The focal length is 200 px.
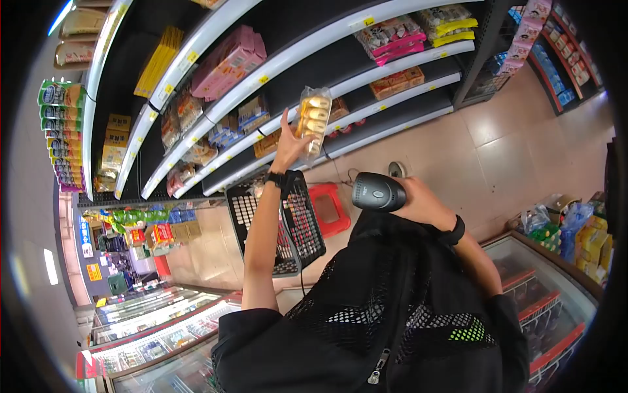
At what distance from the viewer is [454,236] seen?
0.927 ft

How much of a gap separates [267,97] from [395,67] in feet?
1.536

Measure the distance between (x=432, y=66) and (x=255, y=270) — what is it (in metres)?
0.957

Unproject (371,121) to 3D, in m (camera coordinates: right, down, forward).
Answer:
(0.356, -0.429, 1.192)

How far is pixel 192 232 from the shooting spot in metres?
2.282

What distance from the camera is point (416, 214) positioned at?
31.2 centimetres

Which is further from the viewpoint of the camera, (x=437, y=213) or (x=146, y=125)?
(x=146, y=125)

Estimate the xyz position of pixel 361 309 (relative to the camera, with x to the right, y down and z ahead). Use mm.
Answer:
(61, 156, 225)

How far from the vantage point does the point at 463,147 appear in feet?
3.685

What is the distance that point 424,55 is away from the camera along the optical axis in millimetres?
483

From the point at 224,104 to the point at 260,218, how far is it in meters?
0.352

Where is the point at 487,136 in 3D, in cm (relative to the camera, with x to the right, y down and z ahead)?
(124.5, -38.2, 102.2)

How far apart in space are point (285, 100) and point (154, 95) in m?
0.470

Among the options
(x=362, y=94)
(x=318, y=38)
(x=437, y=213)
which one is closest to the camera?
(x=437, y=213)

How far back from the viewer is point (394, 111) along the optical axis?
1.126 m

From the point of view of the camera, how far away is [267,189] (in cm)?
44.5

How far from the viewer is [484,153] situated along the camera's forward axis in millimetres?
1044

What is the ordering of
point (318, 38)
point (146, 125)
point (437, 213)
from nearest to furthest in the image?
1. point (437, 213)
2. point (318, 38)
3. point (146, 125)

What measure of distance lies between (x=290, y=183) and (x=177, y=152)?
20.85 inches

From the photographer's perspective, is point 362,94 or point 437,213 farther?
point 362,94

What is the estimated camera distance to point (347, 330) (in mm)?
190

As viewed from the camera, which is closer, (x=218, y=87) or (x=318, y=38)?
(x=318, y=38)

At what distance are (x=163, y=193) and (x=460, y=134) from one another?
2.175m
